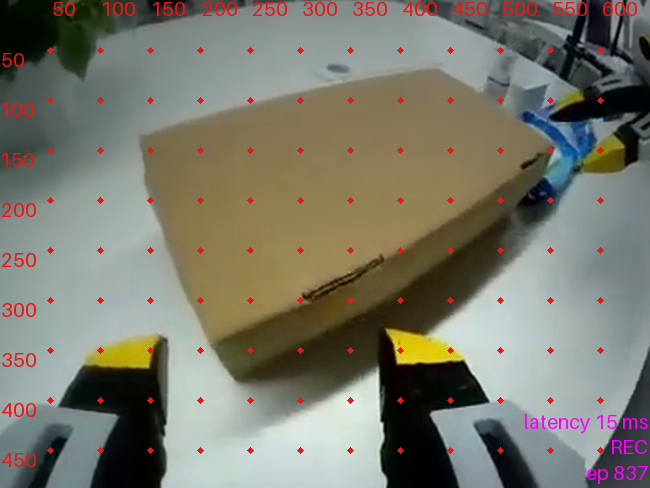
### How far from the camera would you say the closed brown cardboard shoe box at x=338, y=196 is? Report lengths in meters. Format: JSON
{"answer_m": 0.162}

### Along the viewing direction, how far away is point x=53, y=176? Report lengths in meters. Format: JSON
{"answer_m": 0.275}

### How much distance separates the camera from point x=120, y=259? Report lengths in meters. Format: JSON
{"answer_m": 0.228}

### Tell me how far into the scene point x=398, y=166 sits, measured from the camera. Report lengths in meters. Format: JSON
{"answer_m": 0.182}

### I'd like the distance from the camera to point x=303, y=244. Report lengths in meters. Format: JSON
{"answer_m": 0.144}

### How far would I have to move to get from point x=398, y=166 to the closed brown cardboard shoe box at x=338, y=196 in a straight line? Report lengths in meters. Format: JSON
{"answer_m": 0.046}

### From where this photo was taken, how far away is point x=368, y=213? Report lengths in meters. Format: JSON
{"answer_m": 0.158}

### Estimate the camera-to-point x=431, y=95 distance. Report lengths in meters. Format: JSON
{"answer_m": 0.246}

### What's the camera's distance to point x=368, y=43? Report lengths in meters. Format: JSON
{"answer_m": 0.588}

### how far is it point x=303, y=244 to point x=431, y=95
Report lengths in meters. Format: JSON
{"answer_m": 0.190}

